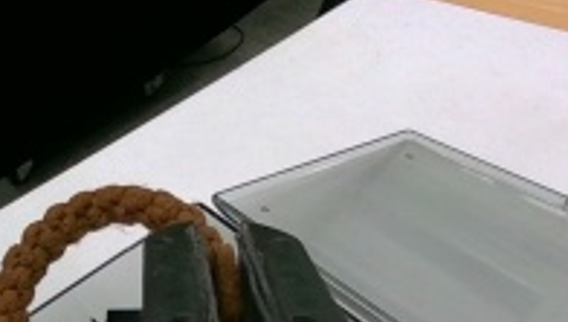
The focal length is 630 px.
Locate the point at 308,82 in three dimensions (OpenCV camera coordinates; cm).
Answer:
(1.2, -4.5, 39.0)

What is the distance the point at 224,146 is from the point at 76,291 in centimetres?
14.7

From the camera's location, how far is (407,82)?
37.3cm

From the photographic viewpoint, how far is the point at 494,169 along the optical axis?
11.96 inches

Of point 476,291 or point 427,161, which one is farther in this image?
point 427,161

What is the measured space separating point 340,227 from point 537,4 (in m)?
0.254

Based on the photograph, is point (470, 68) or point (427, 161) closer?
point (427, 161)

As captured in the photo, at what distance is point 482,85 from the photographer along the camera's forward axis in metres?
0.359

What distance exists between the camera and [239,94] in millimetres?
395

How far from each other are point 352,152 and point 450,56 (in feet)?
0.341

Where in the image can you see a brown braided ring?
(50,294)

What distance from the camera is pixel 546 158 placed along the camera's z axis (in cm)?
30.8

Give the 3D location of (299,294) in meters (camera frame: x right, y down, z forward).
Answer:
(0.002, 0.017, 0.082)

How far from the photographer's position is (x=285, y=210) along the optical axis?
0.265 metres

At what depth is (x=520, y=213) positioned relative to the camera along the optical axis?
0.919 ft

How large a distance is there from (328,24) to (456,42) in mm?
85

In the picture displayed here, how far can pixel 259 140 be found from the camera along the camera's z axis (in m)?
0.354

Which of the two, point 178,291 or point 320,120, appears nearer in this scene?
point 178,291
